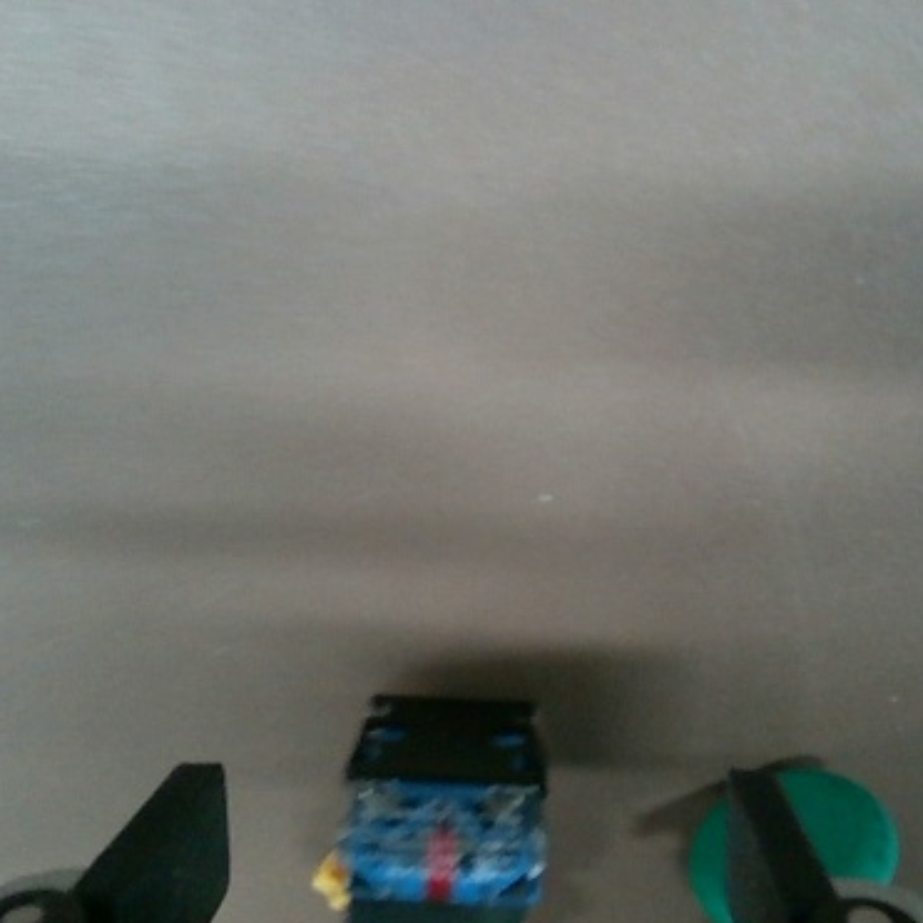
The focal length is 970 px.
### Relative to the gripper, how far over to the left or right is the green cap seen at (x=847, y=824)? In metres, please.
0.067 m right.

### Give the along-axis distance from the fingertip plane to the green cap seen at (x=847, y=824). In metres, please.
0.013 m.

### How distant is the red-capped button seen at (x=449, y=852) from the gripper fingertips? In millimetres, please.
7 mm.

